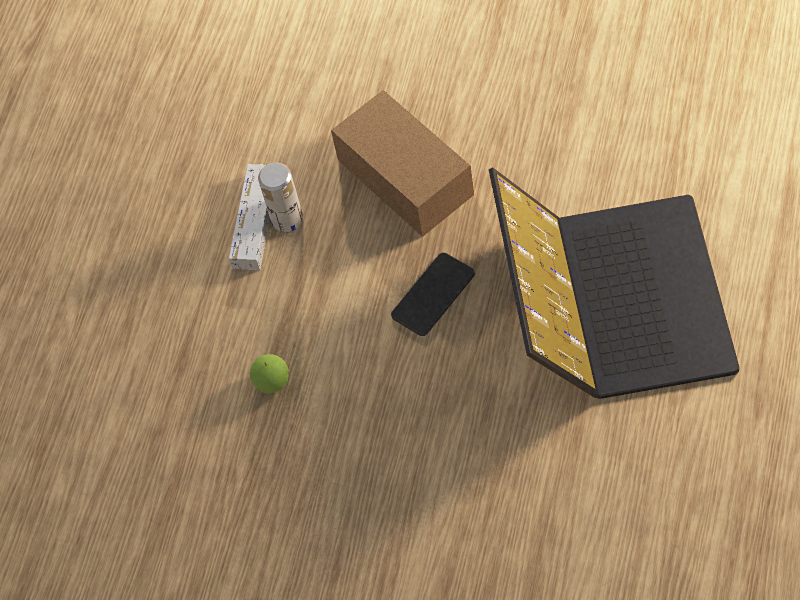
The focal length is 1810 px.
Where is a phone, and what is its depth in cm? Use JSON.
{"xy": [432, 294], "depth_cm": 287.5}
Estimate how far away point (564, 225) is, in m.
2.909
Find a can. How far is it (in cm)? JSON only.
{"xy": [280, 197], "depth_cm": 287.7}
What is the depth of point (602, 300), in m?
2.832
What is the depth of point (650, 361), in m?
2.771
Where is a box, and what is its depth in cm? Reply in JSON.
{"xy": [250, 224], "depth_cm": 294.7}
